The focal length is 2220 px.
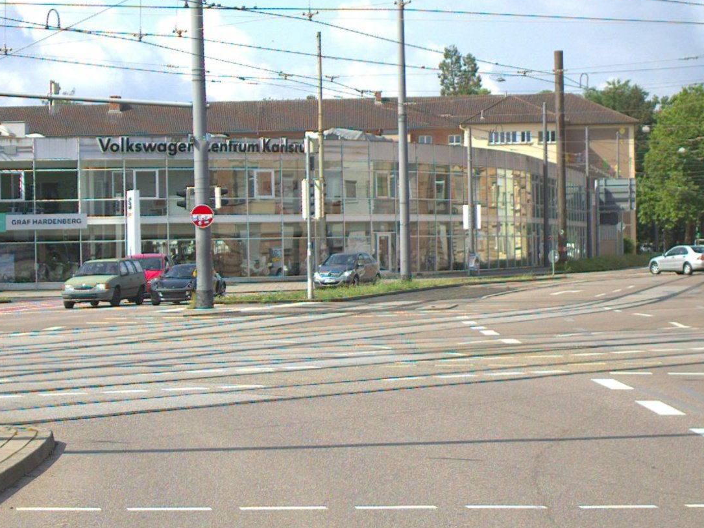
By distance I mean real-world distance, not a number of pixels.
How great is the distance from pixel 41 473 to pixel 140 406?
22.4 ft

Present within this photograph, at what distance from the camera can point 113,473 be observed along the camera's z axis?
15801mm

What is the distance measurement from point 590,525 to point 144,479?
3.58m

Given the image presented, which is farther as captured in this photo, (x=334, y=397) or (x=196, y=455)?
(x=334, y=397)

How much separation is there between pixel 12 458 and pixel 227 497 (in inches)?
73.6

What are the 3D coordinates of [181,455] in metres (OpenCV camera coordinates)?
(-1.33, 1.48, 17.35)

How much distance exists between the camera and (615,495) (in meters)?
14.8

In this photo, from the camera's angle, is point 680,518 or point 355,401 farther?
point 355,401

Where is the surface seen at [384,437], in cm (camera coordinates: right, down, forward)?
(27, 147, 1894)

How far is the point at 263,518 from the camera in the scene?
13.3m

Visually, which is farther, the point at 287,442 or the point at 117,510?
the point at 287,442

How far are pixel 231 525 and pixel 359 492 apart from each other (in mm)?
2138

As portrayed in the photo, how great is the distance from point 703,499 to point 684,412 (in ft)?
23.1

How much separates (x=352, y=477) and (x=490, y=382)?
9.73 metres

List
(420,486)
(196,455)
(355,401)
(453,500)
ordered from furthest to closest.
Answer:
(355,401) > (196,455) > (420,486) > (453,500)

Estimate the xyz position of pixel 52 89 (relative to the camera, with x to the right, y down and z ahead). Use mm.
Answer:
(-7974, -4614, 59014)

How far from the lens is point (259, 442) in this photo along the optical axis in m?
18.4

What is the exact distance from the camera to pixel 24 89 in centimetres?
5937

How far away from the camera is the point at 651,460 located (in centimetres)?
1721

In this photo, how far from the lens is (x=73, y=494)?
14344 millimetres

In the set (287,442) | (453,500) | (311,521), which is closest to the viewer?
(311,521)

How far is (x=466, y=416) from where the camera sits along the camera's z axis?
21.0m

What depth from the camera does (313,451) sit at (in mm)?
17708
